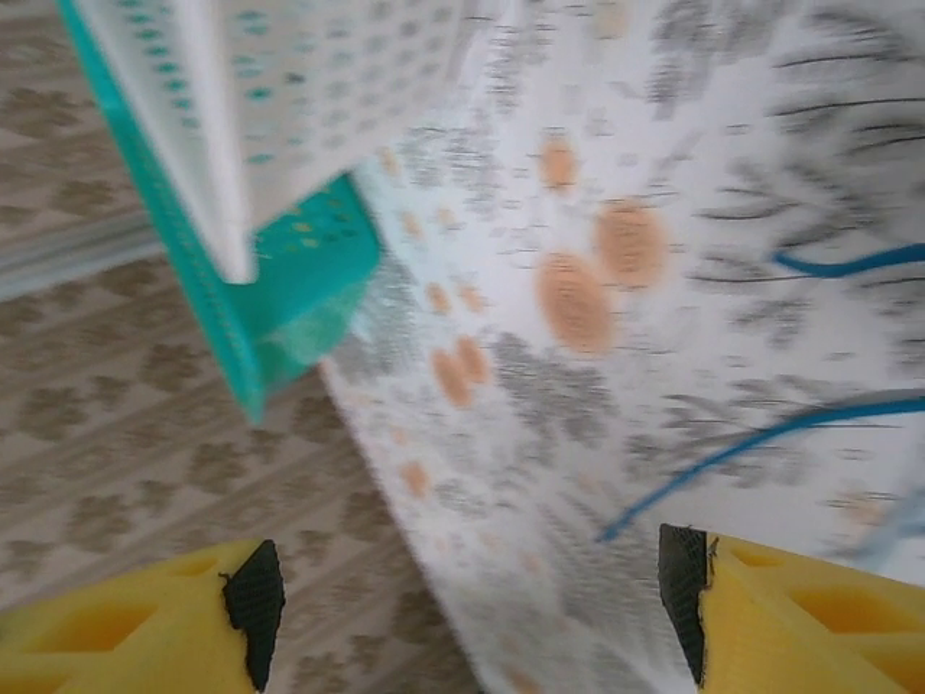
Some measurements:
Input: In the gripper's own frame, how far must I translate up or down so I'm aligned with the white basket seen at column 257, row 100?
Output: 68 mm up
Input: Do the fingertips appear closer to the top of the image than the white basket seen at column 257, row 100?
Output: No
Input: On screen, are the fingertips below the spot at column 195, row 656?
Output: No
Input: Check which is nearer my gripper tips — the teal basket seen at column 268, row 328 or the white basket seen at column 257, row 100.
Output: The white basket
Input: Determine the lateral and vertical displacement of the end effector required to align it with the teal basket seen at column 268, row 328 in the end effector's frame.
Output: 104 mm left, 45 mm down
